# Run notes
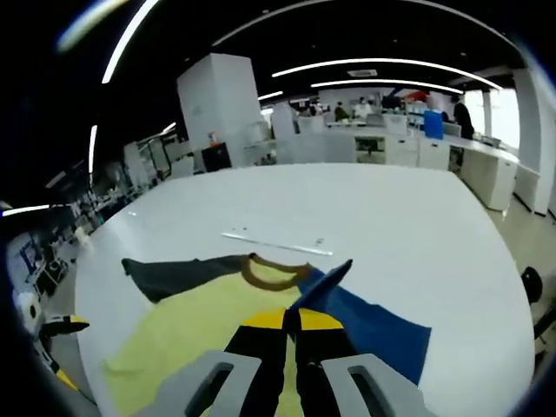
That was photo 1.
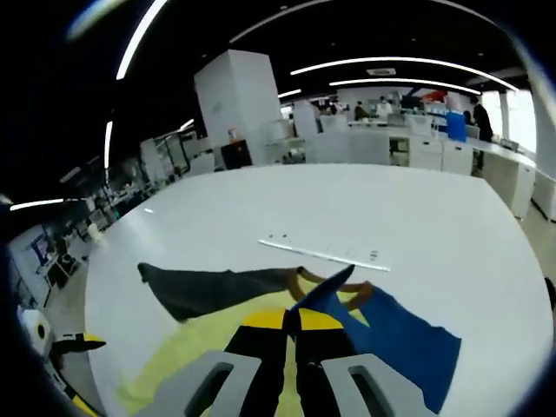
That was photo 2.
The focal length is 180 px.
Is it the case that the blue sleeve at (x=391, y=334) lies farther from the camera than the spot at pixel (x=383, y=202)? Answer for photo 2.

nope

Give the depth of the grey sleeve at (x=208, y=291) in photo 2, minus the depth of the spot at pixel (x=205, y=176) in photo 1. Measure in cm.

-87.9 cm

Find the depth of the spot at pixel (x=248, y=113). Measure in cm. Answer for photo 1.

290.2 cm

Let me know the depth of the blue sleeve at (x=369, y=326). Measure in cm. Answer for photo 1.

19.6 cm

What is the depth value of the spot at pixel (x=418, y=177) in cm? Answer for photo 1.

55.1 cm

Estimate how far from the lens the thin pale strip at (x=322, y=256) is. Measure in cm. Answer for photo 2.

34.0 cm

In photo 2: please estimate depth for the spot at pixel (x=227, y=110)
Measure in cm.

253.7 cm

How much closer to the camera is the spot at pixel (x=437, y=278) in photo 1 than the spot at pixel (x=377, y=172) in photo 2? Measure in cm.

43.5 cm

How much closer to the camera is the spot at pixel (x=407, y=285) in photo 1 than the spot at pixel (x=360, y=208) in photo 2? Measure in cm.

21.9 cm

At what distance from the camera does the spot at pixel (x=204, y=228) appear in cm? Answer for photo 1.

51.8 cm

